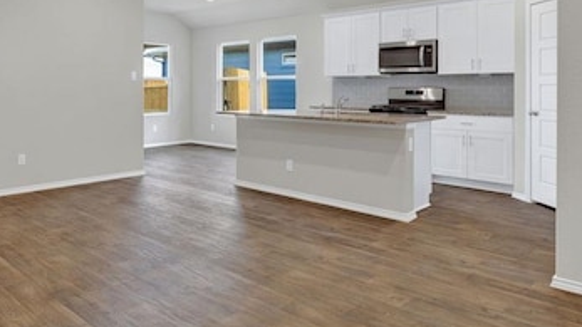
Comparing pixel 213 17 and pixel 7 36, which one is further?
pixel 213 17

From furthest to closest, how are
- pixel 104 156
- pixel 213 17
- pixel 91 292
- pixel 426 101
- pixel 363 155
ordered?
pixel 213 17 → pixel 426 101 → pixel 104 156 → pixel 363 155 → pixel 91 292

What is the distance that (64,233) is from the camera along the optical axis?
3.68 metres

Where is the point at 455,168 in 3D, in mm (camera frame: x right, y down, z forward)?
(1924, 38, 6371)

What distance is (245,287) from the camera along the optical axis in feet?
9.39

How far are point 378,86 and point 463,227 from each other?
3.56 m

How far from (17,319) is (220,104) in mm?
7654

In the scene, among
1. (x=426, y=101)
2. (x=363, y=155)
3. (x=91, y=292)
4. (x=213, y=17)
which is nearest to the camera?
(x=91, y=292)

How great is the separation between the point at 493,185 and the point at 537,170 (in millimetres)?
778

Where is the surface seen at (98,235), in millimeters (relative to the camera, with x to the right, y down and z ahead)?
(-1516, 566, 3678)

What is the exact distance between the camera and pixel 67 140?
5.46m

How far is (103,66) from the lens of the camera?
226 inches

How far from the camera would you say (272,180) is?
546cm

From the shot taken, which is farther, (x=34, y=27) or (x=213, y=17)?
(x=213, y=17)

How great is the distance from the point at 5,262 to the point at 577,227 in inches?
136

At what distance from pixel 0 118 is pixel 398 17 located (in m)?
5.23

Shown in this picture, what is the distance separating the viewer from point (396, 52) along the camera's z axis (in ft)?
22.8

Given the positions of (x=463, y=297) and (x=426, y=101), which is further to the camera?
(x=426, y=101)

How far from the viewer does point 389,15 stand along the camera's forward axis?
7008mm

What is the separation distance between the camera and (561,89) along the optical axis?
3.05 m

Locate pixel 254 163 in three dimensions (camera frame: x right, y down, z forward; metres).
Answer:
(-0.45, -0.01, 5.62)

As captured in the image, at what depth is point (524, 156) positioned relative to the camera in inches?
218

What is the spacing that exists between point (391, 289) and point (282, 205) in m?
2.07
